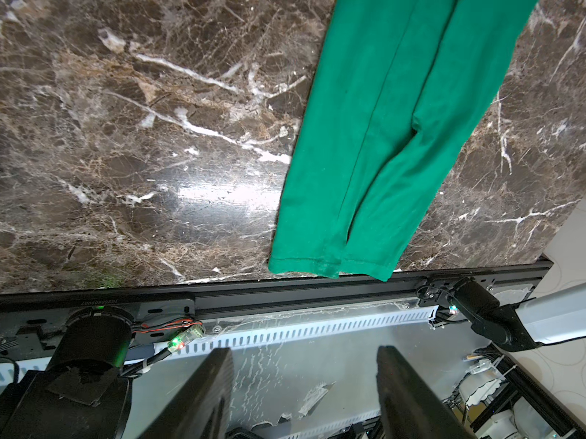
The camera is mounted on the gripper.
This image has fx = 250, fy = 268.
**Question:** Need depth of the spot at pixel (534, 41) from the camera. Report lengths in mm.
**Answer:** 295 millimetres.

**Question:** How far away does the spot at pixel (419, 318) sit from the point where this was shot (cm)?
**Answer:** 51.2 centimetres.

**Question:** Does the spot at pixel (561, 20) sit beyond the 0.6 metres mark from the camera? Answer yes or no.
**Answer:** No.

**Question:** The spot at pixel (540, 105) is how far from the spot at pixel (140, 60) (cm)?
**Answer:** 50.7 centimetres.

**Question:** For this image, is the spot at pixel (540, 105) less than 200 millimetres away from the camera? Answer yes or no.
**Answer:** No.

